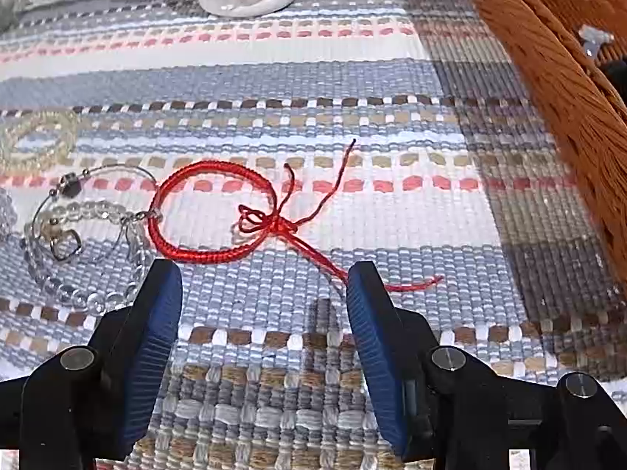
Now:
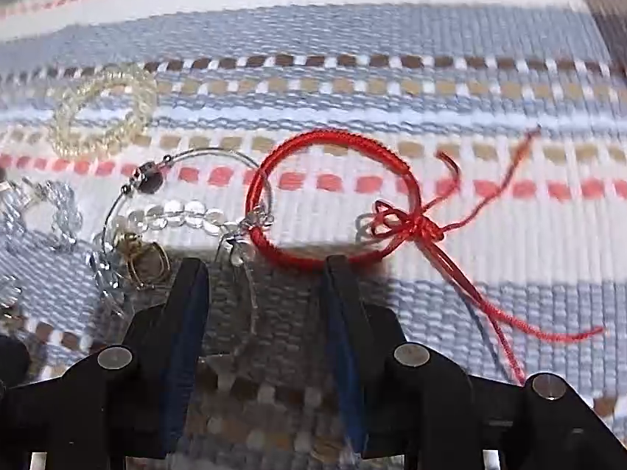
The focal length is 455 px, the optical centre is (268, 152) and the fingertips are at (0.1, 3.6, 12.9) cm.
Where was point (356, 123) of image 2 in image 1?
[226, 146]
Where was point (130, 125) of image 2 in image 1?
[58, 150]
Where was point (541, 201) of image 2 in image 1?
[367, 193]
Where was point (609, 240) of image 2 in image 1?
[427, 218]
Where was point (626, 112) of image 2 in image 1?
[450, 129]
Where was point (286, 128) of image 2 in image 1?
[174, 151]
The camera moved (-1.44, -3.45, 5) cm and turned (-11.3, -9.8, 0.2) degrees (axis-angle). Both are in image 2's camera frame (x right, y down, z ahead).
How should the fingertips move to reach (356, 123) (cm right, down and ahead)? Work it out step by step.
In image 1: (226, 146)
Lens distortion: small
With the camera's turn undone = (226, 146) rotated by (11.3, 9.8, -0.2) degrees = (304, 55)
Parallax in y = 55 − 123 = -68 px
Pixels from centre = 55 − 152 = -97 px
Depth = (focal length × move down − pixels from centre × move ahead) / parallax = (455 × (-3.45) − (-97) × 5) / (-68) = (-1569.75 − (-485)) / (-68) = -1084.75 / (-68) = 16.0 cm
Right of the camera = (x − centre x) × depth / focal length = (356 − 268) × 16.0 / 455 = 3.1 cm
Down from the camera = (y − centre y) × depth / focal length = (123 − 152) × 16.0 / 455 = -1.0 cm
Offset = (right, down, depth) − fingertips = (3.1, -1.0, 16.0) − (0.1, 3.6, 12.9) = (3.0, -4.6, 3.1) cm
Between the fingers? no
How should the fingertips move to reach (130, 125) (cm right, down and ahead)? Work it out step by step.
In image 1: (58, 150)
Lens distortion: noticeable, but triangulation still works here
With the camera's turn undone = (58, 150) rotated by (11.3, 9.8, -0.2) degrees = (143, 62)
Parallax in y = 62 − 125 = -63 px
Pixels from centre = 62 − 152 = -90 px
Depth = (focal length × move down − pixels from centre × move ahead) / parallax = (455 × (-3.45) − (-90) × 5) / (-63) = (-1569.75 − (-450)) / (-63) = -1119.75 / (-63) = 17.8 cm
Right of the camera ≈ -5.6 cm
Down from the camera ≈ -1.1 cm
Offset = (right, down, depth) − fingertips = (-5.6, -1.1, 17.8) − (0.1, 3.6, 12.9) = (-5.7, -4.7, 4.9) cm
Between the fingers? no
